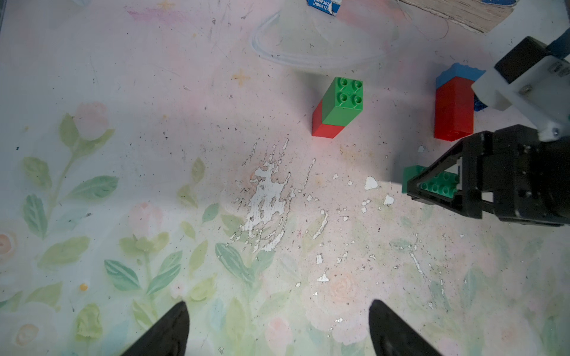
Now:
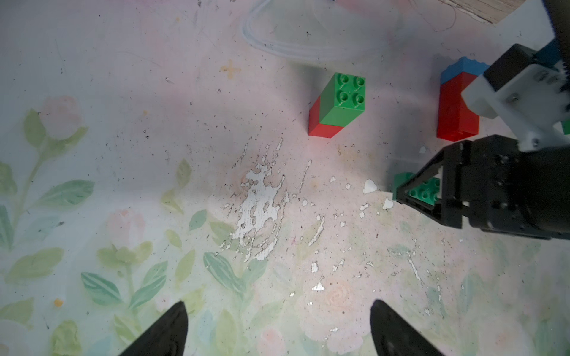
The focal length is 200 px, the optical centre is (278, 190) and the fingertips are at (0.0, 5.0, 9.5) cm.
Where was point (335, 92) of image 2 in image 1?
[335, 94]
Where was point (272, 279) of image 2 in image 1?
[279, 269]
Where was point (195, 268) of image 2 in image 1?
[208, 258]
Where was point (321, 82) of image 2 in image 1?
[324, 87]
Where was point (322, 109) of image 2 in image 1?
[324, 110]
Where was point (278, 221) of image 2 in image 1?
[284, 215]
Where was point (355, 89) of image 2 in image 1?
[353, 91]
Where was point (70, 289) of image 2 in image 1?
[94, 275]
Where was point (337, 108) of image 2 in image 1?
[337, 108]
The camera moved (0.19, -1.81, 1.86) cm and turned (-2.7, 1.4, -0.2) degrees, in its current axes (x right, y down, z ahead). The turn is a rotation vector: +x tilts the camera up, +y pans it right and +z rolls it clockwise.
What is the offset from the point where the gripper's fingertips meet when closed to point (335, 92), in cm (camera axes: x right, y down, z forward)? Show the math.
Same point in image 1: (335, 94)
Lens distortion: small
Corrected for the turn = (335, 94) rotated by (2.7, -1.4, 0.2) degrees = (331, 83)
Shift in y = 83 - 92 = -9 px, too small to triangulate
Estimated depth: about 18.8 cm
Right of the camera: about 5.4 cm
Down from the camera: about -8.6 cm
From the fingertips = (right, down, depth) - fingertips = (5.4, -8.6, 18.8) - (0.0, 5.0, 9.5) = (5.4, -13.6, 9.3) cm
Would the fingertips close on that exact spot? no
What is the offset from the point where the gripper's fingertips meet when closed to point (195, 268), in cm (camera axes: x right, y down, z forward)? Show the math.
Same point in image 1: (208, 258)
Lens distortion: small
Corrected for the turn = (208, 258) rotated by (2.7, -1.4, 0.2) degrees = (203, 248)
Shift in y = 248 - 268 = -20 px
Pixels from centre = 248 - 190 = 58 px
Depth = (focal length * move down - pixels from centre * move ahead) / shift = (200 * (-1.81) - 58 * 1.86) / (-20) = (-362 - 107.88) / (-20) = -469.88 / (-20) = 23.5 cm
Right of the camera: about -9.7 cm
Down from the camera: about 8.6 cm
From the fingertips = (right, down, depth) - fingertips = (-9.7, 8.6, 23.5) - (0.0, 5.0, 9.5) = (-9.7, 3.6, 14.0) cm
Would the fingertips close on that exact spot? no
